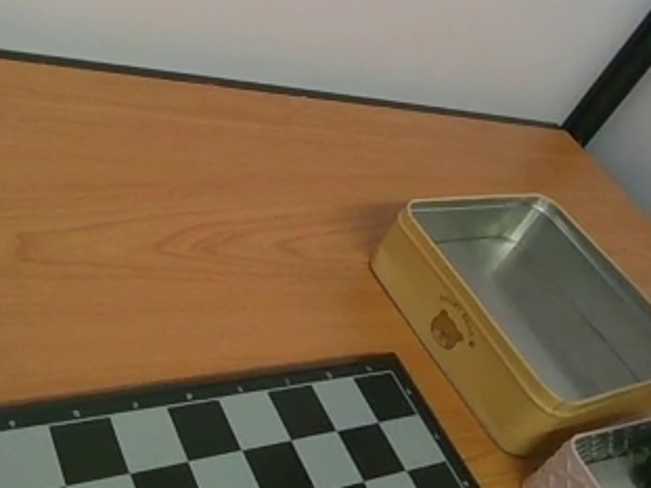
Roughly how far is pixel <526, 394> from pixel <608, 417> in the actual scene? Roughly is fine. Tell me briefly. Straight line: 0.10 m.
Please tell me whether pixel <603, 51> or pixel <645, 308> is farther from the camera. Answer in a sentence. I think pixel <603, 51>.
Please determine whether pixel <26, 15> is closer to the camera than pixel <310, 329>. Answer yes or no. No
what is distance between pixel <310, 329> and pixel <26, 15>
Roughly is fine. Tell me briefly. approx 0.34 m
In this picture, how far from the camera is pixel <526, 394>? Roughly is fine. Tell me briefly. 0.52 m from the camera.
